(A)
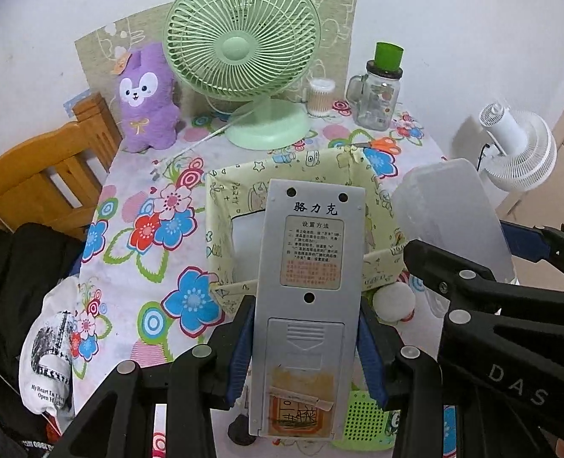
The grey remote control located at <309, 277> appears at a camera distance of 104 mm.
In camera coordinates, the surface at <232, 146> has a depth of 476 mm.
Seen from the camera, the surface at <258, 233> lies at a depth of 346 mm.
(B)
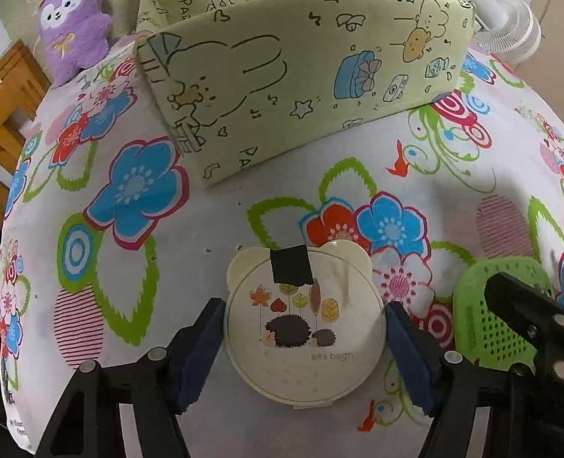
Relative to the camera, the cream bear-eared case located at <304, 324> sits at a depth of 107 mm.
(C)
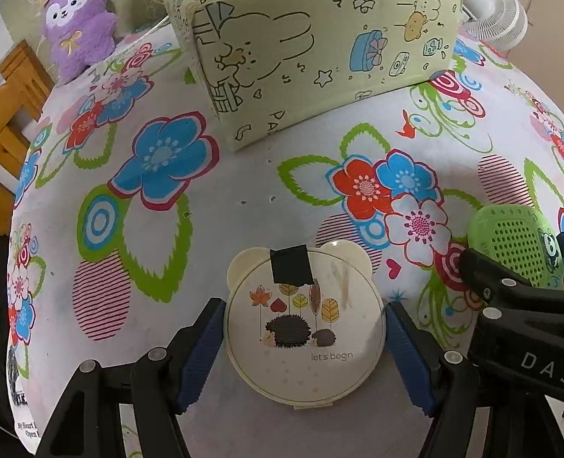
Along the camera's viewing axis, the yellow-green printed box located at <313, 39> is 108 mm out.
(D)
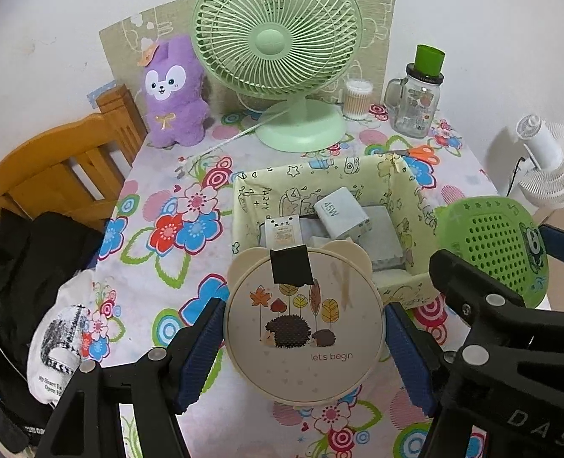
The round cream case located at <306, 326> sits 107 mm from the camera.
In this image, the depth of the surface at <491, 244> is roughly 102 mm.
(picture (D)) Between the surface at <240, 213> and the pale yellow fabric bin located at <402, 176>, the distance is 184 mm.
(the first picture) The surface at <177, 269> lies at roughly 334 mm from the camera.
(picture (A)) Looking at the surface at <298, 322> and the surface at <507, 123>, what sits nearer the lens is the surface at <298, 322>.
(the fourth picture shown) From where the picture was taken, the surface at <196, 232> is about 359 mm away.
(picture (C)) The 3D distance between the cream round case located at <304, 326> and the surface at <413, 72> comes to 198 mm.
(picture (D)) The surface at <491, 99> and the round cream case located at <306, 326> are 792 mm apart.
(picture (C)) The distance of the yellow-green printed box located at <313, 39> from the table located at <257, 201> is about 94 mm.
